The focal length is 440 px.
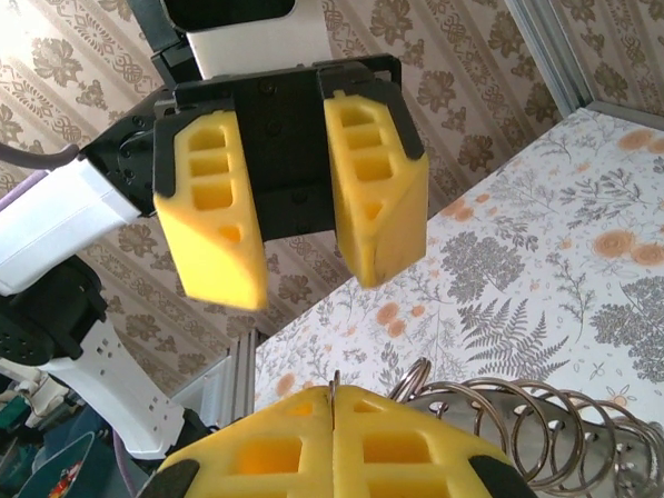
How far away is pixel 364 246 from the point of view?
10.8 cm

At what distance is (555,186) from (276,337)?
531mm

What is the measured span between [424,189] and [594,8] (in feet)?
2.062

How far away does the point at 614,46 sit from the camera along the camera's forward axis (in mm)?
588

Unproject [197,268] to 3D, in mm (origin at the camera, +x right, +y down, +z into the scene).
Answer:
(-36, 5, 117)

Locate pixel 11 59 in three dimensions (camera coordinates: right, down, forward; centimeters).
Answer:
(-46.6, -27.6, 61.5)

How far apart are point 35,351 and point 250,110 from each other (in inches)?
13.71

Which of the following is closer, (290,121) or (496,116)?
(290,121)

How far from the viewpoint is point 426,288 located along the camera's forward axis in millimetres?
638

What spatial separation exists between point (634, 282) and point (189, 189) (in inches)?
18.64

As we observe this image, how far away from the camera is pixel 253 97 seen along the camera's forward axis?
15.5cm

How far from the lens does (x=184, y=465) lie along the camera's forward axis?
0.062 m

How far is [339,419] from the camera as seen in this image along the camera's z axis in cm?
7.5

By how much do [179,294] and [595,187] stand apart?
2.337 ft

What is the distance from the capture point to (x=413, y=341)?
1.910ft

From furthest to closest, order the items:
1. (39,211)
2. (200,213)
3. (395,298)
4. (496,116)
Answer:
(496,116), (395,298), (39,211), (200,213)

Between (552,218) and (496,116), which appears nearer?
(552,218)

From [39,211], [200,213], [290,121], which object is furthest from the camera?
[39,211]

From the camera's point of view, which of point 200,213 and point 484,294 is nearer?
point 200,213

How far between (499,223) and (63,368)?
565 mm

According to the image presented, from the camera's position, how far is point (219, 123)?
0.441 ft

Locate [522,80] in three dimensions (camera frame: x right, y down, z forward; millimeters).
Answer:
(320, -283, 725)

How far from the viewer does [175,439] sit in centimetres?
54.4
